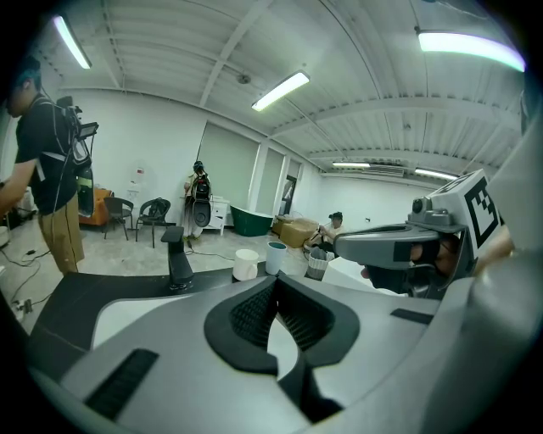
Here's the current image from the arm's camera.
For the cups located at (246, 263) and the faucet located at (177, 259), whose distance to the camera is larger?
=> The cups
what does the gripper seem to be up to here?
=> it looks like it's being moved toward the cups on the counter, maybe to pick one up.
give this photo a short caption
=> gripper's view of a busy workroom
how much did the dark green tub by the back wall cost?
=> can't tell from the photo
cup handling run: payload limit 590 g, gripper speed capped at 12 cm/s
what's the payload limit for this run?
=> 590 g
Please report the distance between the lens and point (255, 203). Use m.
=> 3.68 meters
